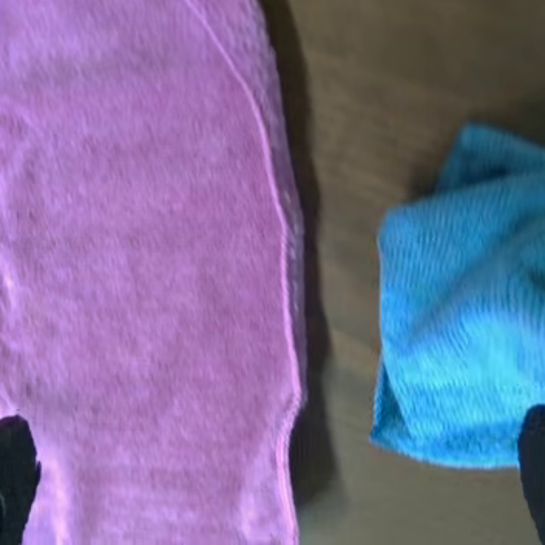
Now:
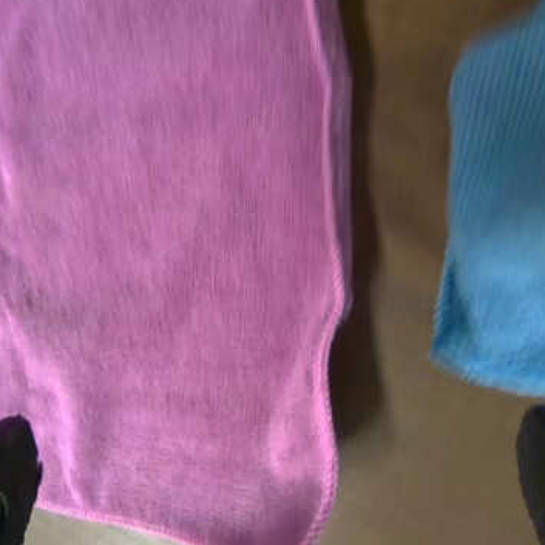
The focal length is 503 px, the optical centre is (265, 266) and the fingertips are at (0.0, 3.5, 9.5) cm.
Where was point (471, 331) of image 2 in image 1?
[403, 418]
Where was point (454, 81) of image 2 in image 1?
[381, 232]
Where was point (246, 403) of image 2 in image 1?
[221, 476]
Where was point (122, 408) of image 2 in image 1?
[112, 482]
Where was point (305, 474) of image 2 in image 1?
[272, 538]
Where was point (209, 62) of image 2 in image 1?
[187, 194]
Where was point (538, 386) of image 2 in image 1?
[458, 460]
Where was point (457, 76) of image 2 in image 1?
[383, 229]
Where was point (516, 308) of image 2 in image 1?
[435, 401]
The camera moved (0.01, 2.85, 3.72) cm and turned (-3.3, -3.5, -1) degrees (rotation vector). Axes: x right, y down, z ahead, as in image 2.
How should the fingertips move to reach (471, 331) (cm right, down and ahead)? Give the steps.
In image 1: (403, 418)
Lens distortion: small
With the camera's turn undone = (403, 418) rotated by (3.3, 3.5, 1) degrees = (432, 392)
Shift in y = 392 - 331 = 61 px
Pixels from centre = 392 - 266 = 126 px
Depth = (focal length * move down - pixels from centre * move ahead) / shift = (503 * 2.85 - 126 * 3.72) / 61 = (1433.55 - 468.72) / 61 = 964.83 / 61 = 15.8 cm
Right of the camera = (x - centre x) * depth / focal length = (471 - 265) * 15.8 / 503 = 6.5 cm
Down from the camera = (y - centre y) * depth / focal length = (331 - 266) * 15.8 / 503 = 2.0 cm
Offset = (right, down, depth) - fingertips = (6.5, 2.0, 15.8) - (0.0, 3.5, 9.5) = (6.5, -1.5, 6.3) cm
If I closed now, would that point be between the fingertips? no
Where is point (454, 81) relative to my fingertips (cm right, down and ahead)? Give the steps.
In image 1: (381, 232)
Lens distortion: small
With the camera's turn undone = (381, 232) rotated by (3.3, 3.5, 1) degrees = (415, 204)
Shift in y = 204 - 81 = 123 px
Pixels from centre = 204 - 266 = -62 px
Depth = (focal length * move down - pixels from centre * move ahead) / shift = (503 * 2.85 - (-62) * 3.72) / 123 = (1433.55 - (-230.64)) / 123 = 1664.19 / 123 = 13.5 cm
Right of the camera = (x - centre x) * depth / focal length = (454 - 265) * 13.5 / 503 = 5.1 cm
Down from the camera = (y - centre y) * depth / focal length = (81 - 266) * 13.5 / 503 = -5.0 cm
Offset = (right, down, depth) - fingertips = (5.1, -5.0, 13.5) - (0.0, 3.5, 9.5) = (5.1, -8.5, 4.0) cm
If I closed now, would that point be between the fingertips? no
